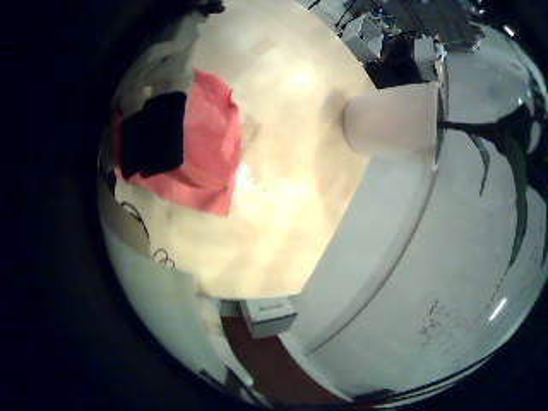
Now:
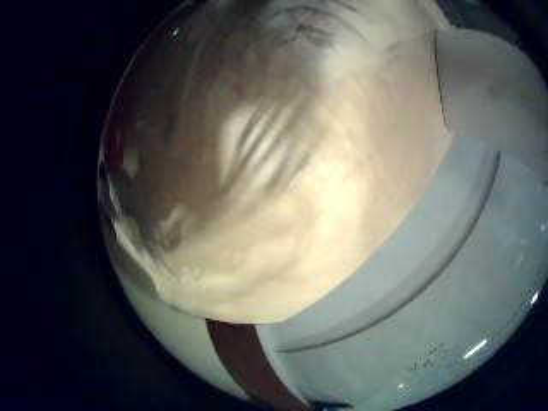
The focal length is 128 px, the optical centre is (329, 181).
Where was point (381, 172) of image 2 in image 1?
[322, 186]
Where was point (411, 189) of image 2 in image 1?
[344, 188]
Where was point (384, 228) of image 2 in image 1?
[336, 209]
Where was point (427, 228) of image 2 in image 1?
[391, 211]
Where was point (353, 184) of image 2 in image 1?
[313, 192]
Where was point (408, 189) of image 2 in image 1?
[341, 189]
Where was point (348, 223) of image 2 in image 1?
[315, 206]
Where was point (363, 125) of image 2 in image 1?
[311, 176]
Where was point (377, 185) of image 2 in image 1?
[322, 191]
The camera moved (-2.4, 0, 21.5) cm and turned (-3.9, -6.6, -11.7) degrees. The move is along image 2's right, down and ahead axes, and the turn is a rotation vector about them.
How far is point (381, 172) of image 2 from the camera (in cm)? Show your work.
Same point in image 1: (322, 186)
Lens distortion: small
With the camera's turn undone = (322, 186) rotated by (3.9, 6.6, 11.7) degrees = (337, 177)
Shift in x = 337 - 381 = -44 px
Pixels from centre = 337 - 329 = 8 px
Depth = (focal length * move right - pixels from centre * move ahead) / shift = (128 * (-2.4) - 8 * 21.5) / (-44) = (-307.2 - 172) / (-44) = -479.2 / (-44) = 10.9 cm
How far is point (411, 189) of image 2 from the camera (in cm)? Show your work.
Same point in image 1: (344, 188)
Lens distortion: too large to triangulate
Depth by eye: about 15.1 cm
